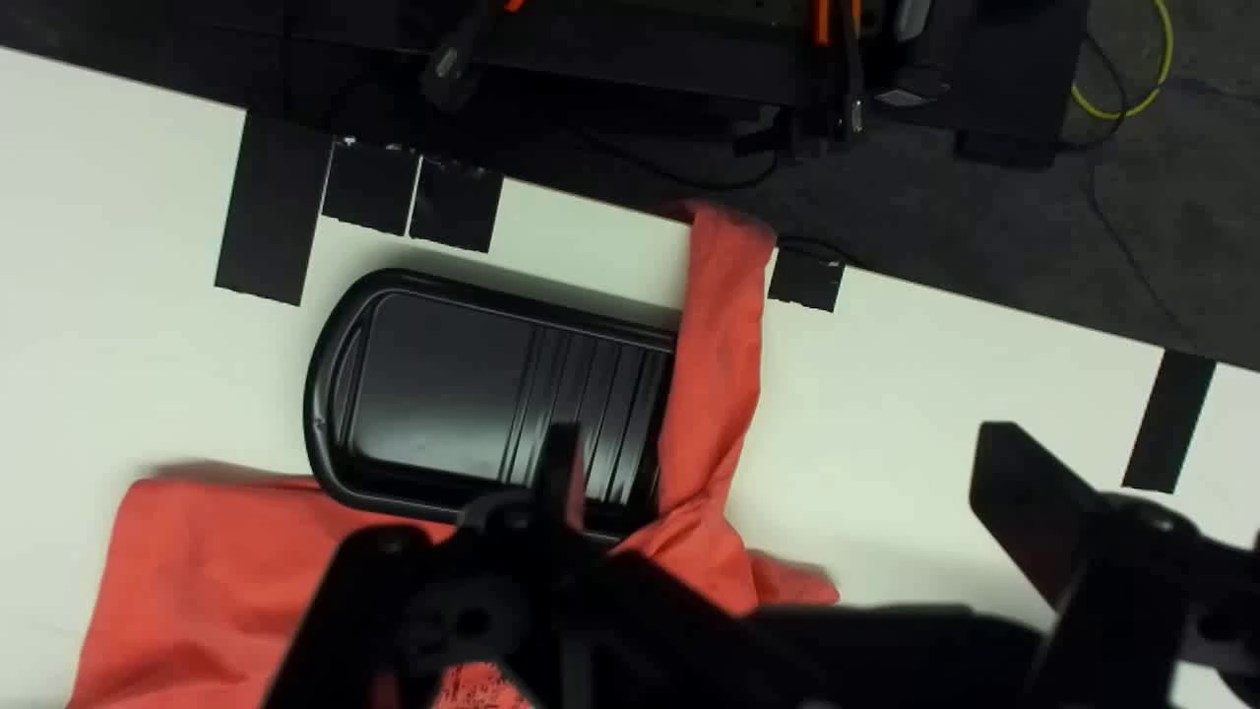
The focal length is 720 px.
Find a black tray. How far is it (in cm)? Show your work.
Pixel: (453, 362)
Edges: (308, 379), (658, 433)
Apparent size = sqrt((658 - 308)^2 + (433 - 379)^2) = 354 px
Actual size: about 22.8 cm
Distance = focal length * actual size / apparent size = 720 * 22.8 / 354 = 46.4 cm
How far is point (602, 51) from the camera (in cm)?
46.9
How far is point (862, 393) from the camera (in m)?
0.522
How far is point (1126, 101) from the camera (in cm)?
128.1
